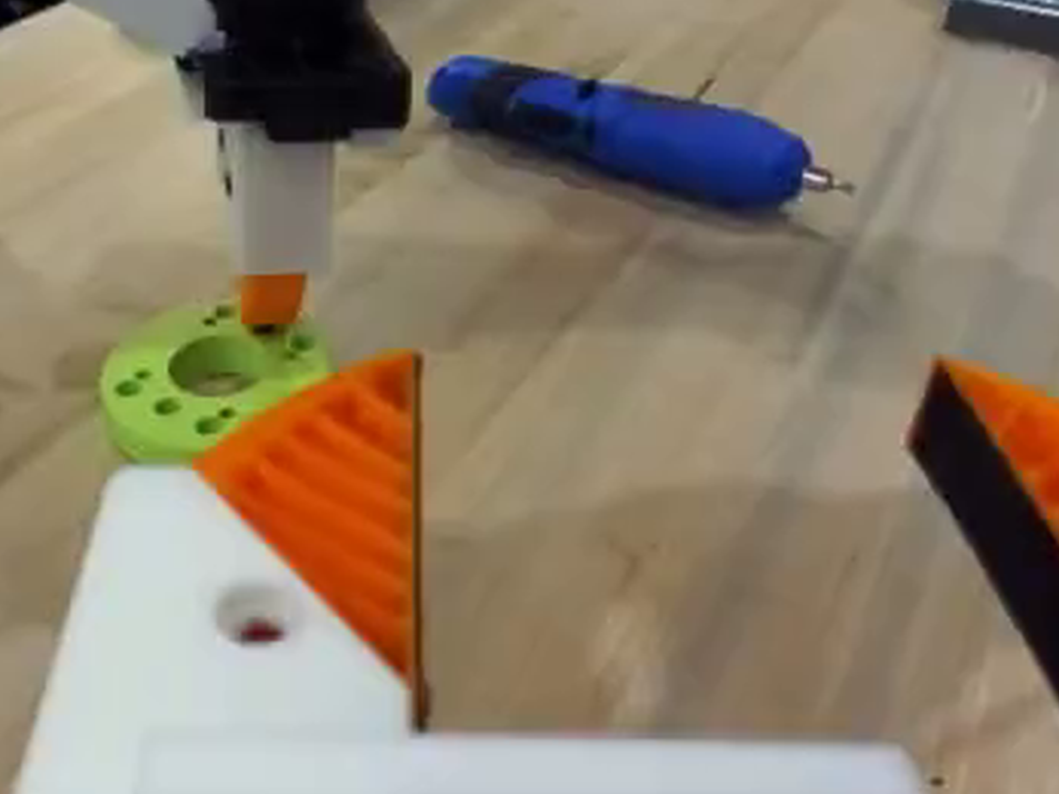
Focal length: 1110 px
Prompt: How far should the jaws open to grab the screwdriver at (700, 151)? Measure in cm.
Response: ~4.4 centimeters.

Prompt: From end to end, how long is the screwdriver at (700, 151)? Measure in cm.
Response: ~22.7 centimeters.

